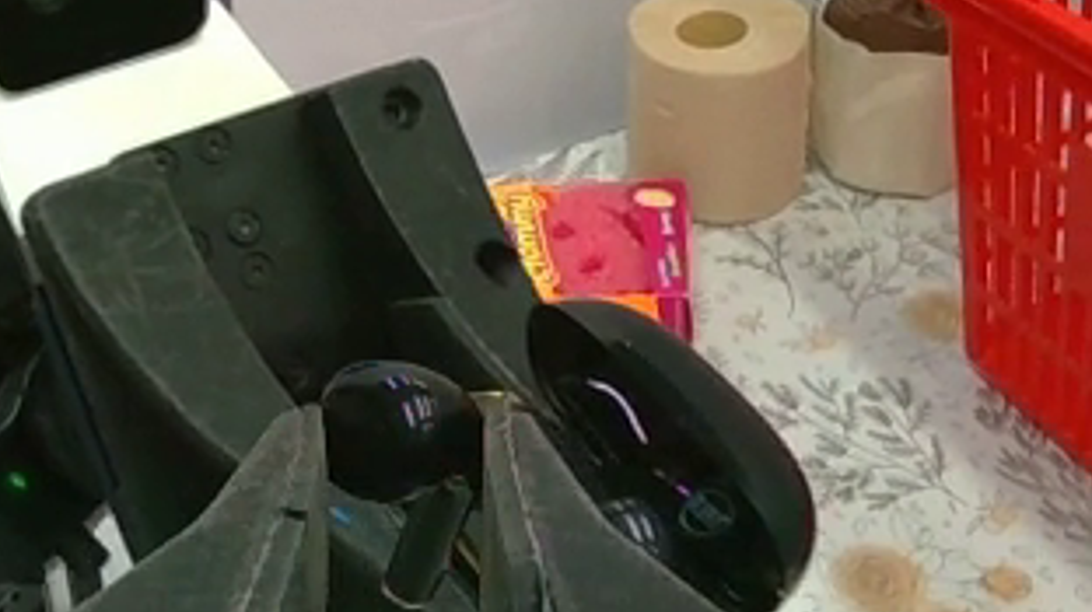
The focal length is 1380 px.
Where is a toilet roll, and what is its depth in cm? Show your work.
Position in the image: (719, 47)
Edges: (631, 103), (806, 103)
Apparent span = 806 - 631 = 175 px
True span ~ 9.9 cm
Distance = focal length * true span / apparent span = 1380 * 9.9 / 175 = 78.1 cm
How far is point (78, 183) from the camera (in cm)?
21.5
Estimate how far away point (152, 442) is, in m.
0.209
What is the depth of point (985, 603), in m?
0.601
